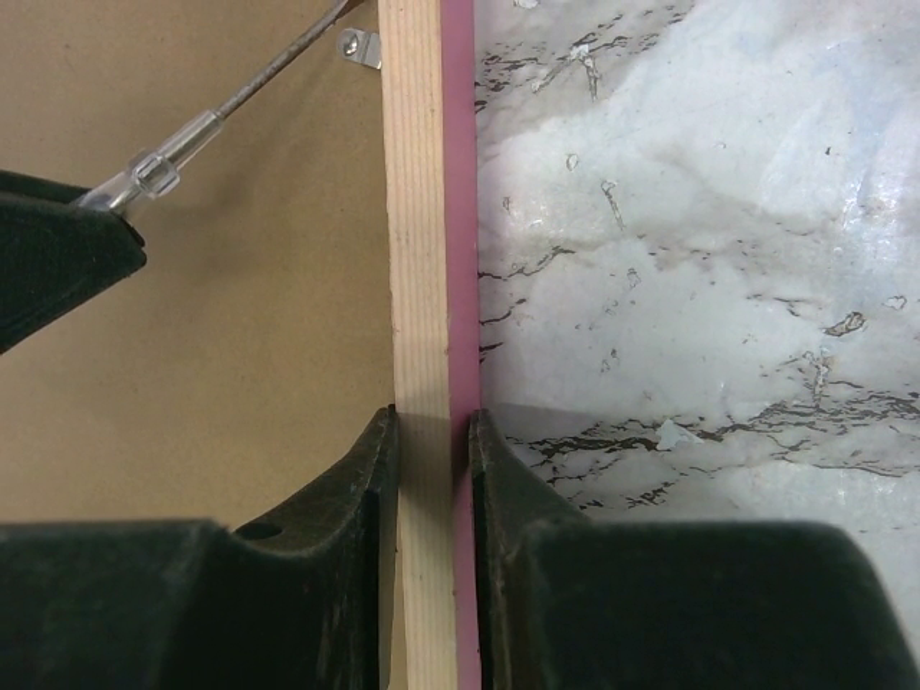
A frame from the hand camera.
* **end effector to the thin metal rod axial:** 7.3 cm
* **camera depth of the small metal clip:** 13.8 cm
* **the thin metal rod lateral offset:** 3.0 cm to the left
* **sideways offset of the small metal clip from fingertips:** 2.0 cm to the left
